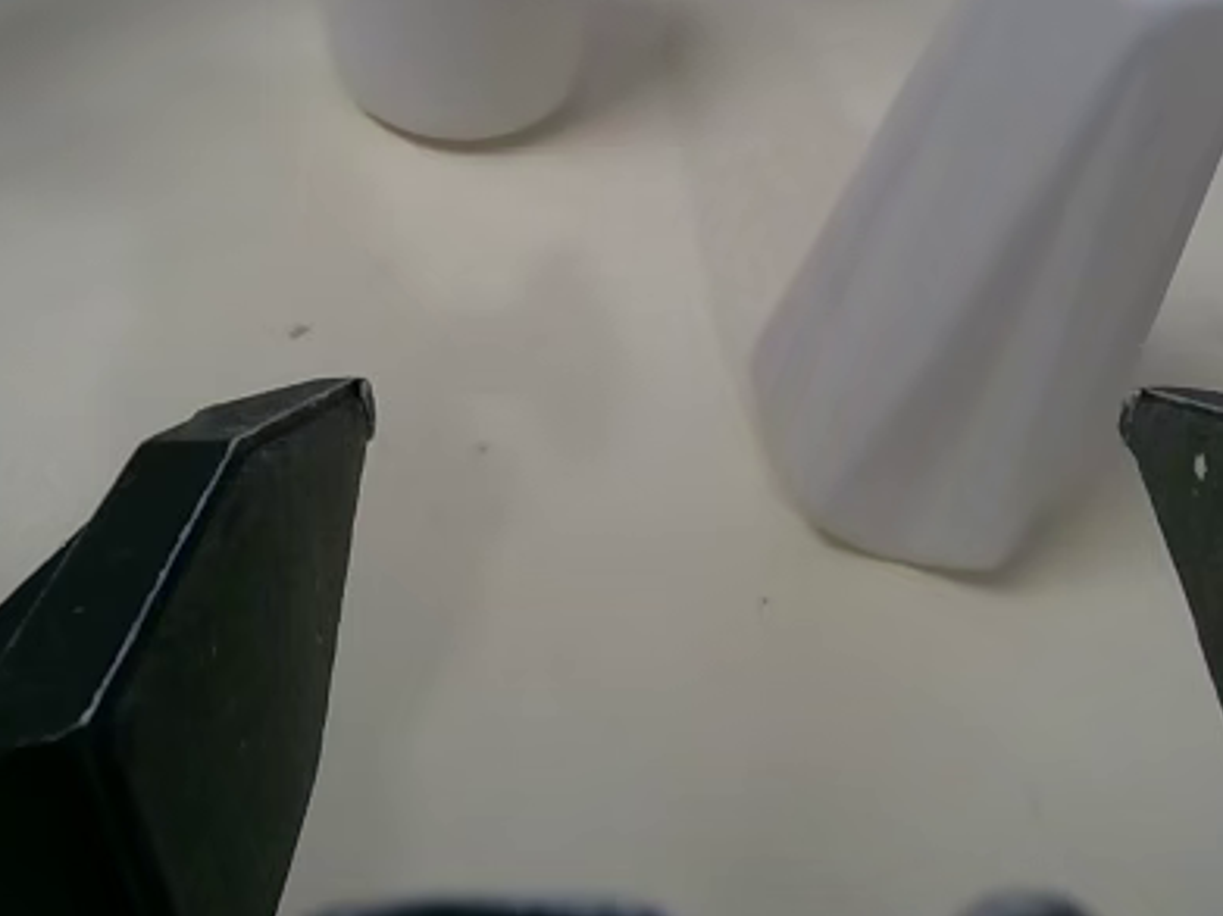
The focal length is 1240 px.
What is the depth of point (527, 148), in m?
0.348
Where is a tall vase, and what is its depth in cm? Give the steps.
Pixel: (949, 351)
Edge pixels: (882, 124), (1164, 285)
Size in pixels = √((1164 - 882)² + (285 - 124)²) = 325 px
Physical size ≈ 6.1 cm
Depth = focal length · physical size / size in pixels = 1240 · 6.1 / 325 = 23.3 cm
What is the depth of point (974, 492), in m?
0.265
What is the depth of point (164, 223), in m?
0.312
